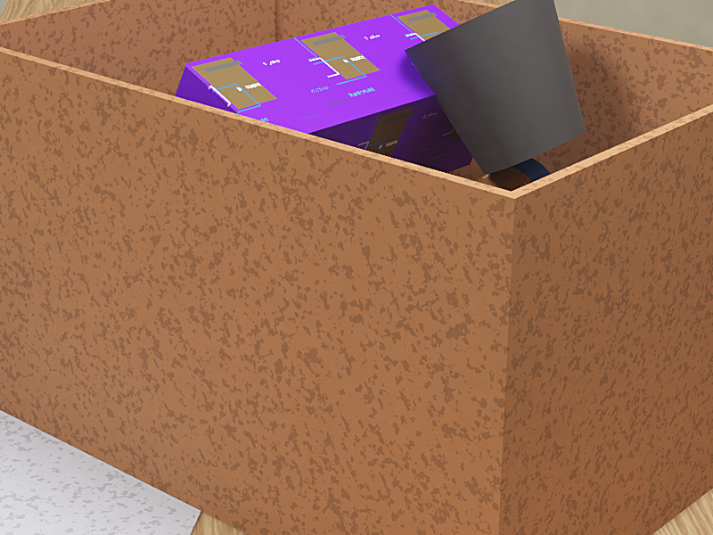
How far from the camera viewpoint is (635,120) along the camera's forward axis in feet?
2.941

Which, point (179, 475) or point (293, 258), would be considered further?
point (179, 475)

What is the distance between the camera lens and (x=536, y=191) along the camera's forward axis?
0.653m

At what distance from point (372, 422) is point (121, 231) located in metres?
0.174

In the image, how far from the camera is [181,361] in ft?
2.671

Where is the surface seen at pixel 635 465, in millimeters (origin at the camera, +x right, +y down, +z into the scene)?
(137, 97, 787)

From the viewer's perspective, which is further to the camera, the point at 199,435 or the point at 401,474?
the point at 199,435

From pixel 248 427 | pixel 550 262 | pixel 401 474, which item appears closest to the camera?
pixel 550 262

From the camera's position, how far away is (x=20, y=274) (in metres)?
0.886

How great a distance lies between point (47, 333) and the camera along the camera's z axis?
0.886m

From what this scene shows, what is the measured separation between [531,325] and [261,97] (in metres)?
0.198

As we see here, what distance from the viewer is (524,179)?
87.5 centimetres

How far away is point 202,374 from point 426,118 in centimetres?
18.5

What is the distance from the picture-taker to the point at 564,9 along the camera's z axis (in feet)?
10.732

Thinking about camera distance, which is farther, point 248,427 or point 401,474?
point 248,427

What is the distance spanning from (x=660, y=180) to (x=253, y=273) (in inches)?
7.61

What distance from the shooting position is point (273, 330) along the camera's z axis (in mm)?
761

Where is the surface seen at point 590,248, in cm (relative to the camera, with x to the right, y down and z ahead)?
(10.1, -0.8, 69.8)

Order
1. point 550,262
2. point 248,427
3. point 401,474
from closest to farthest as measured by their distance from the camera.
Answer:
point 550,262 < point 401,474 < point 248,427

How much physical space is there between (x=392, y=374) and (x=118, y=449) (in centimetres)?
22.0

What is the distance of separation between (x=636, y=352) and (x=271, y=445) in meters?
0.182

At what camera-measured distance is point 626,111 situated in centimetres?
89.9

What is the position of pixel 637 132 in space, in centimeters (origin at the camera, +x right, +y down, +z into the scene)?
(15.7, -7.5, 89.7)
